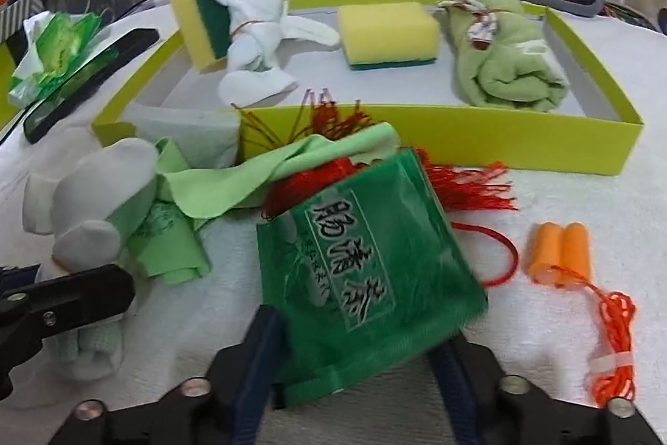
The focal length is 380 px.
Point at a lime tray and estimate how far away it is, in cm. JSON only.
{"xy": [475, 129], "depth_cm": 14.2}
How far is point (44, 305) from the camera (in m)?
0.087
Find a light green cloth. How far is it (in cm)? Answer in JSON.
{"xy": [256, 178], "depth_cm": 13.1}
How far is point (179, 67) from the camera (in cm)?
23.5
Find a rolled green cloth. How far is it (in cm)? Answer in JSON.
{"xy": [511, 68], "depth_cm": 15.3}
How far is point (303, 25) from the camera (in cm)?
21.9
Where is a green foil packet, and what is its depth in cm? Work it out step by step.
Location: (365, 263)
Endpoints: (282, 314), (452, 229)
Size in the image = √((452 - 282)² + (314 - 229)²) = 190 px
Real size ≈ 5.6 cm
Distance from the camera = focal length × real size / size in the image = 380 × 5.6 / 190 = 11.2 cm
